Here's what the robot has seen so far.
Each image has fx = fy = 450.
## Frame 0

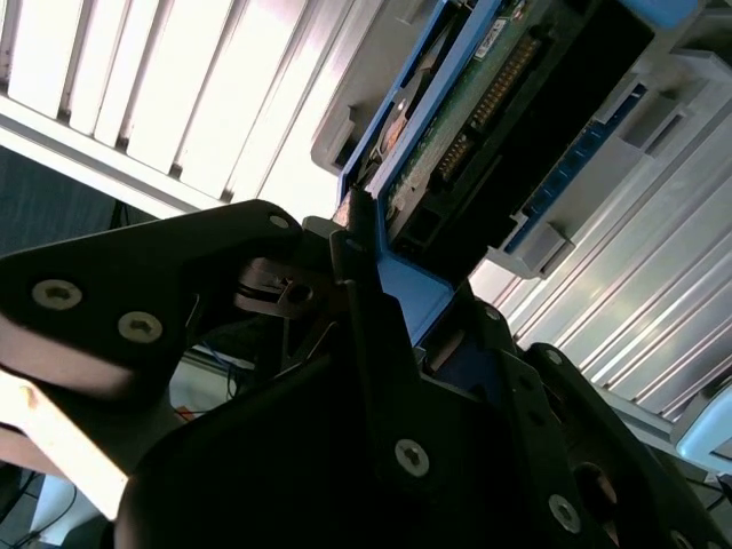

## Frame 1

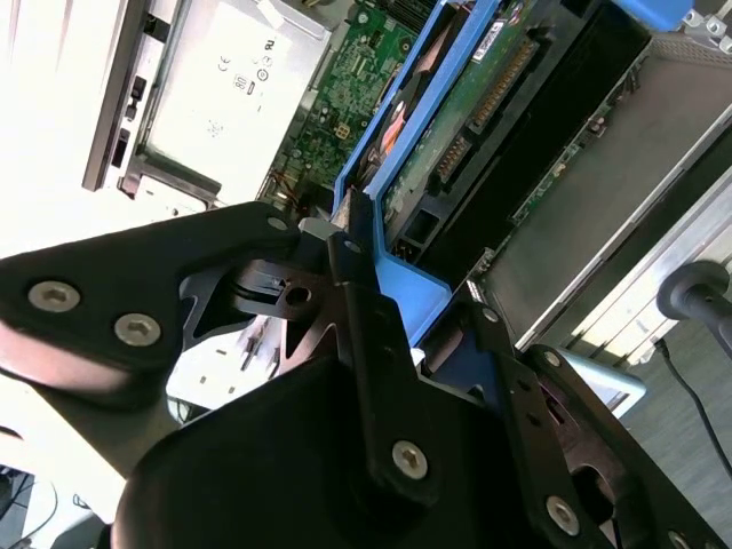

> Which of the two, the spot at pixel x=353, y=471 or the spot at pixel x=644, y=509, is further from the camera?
the spot at pixel x=644, y=509
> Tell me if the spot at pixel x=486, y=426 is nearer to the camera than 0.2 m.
yes
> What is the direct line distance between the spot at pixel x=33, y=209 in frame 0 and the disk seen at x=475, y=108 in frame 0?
1.438 m
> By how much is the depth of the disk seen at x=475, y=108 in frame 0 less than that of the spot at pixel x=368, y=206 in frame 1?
0.041 m
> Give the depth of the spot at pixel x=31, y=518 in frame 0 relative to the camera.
1.695 m
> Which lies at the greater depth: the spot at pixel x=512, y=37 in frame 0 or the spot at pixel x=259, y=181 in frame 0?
the spot at pixel x=259, y=181 in frame 0
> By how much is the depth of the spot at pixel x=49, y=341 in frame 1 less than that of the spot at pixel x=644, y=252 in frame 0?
0.307 m
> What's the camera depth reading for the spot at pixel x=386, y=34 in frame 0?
0.281 m
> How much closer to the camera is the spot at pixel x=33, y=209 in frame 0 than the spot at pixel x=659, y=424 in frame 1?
0.674 m
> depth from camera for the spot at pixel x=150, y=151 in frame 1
0.288 m
